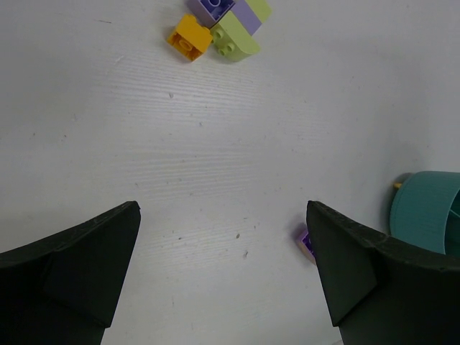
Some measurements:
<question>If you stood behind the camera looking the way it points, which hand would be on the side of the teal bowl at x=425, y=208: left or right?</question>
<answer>right</answer>
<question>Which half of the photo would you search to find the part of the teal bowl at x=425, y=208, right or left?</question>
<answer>right</answer>
